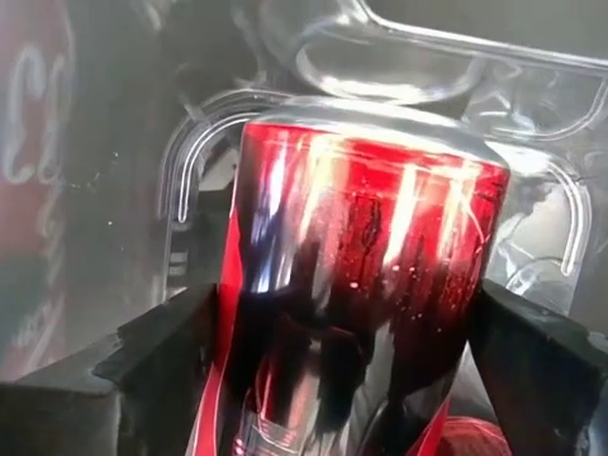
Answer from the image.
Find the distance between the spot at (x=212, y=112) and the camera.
11.8 cm.
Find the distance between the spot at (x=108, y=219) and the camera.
12.4 cm.
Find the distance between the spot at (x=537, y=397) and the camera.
7.6 cm.
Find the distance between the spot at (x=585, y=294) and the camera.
13.1 cm.
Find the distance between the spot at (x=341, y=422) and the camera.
8.4 cm.
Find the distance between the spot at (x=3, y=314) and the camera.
12.9 cm.
